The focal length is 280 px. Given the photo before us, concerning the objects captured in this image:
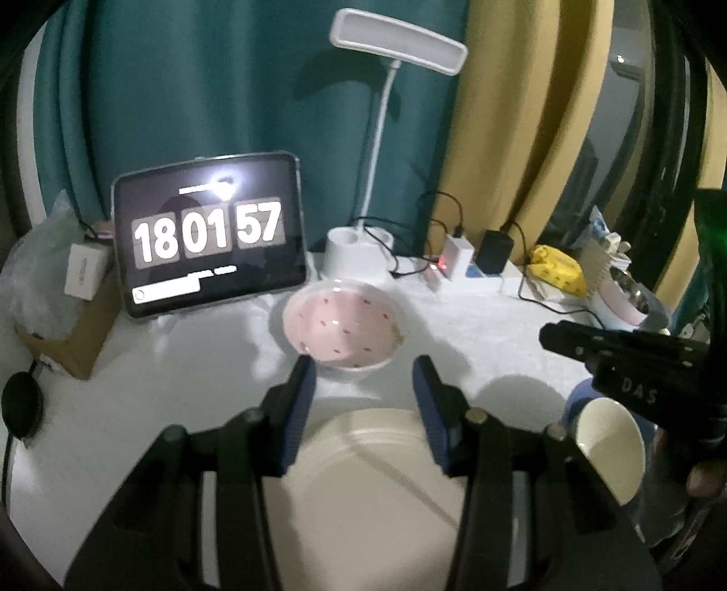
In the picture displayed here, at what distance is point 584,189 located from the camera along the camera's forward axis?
836 mm

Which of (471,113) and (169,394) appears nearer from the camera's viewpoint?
(169,394)

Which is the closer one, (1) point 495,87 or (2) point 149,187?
(2) point 149,187

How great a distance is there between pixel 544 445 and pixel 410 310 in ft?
1.030

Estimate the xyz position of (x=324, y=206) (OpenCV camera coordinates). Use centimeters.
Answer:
(-5.1, -11.9, 36.9)

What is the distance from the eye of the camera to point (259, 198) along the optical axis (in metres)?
0.311

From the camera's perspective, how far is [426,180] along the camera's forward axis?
0.425 meters

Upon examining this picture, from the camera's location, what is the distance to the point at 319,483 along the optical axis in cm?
18.4

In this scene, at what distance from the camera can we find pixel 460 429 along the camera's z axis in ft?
0.231

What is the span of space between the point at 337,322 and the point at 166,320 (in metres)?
0.206

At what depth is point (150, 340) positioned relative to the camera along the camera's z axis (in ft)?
0.827

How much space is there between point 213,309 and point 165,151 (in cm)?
22.8

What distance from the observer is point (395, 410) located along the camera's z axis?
0.211 m

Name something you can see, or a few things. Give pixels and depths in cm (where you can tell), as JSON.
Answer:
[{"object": "tablet clock", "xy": [209, 232], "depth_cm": 28.8}, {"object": "blue plate", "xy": [580, 400], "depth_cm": 18.3}, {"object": "cardboard box", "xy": [73, 332]}, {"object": "large cream plate", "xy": [377, 478], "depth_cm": 19.6}, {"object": "small cream plate", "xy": [609, 437]}]

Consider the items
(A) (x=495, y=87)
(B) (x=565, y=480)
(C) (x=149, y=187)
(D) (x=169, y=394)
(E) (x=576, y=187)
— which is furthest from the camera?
(E) (x=576, y=187)

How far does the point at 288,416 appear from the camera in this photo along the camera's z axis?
0.079 m

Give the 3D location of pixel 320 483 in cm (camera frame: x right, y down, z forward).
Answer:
(-3.3, 15.2, 18.5)

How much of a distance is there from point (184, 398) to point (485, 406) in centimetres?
30.8
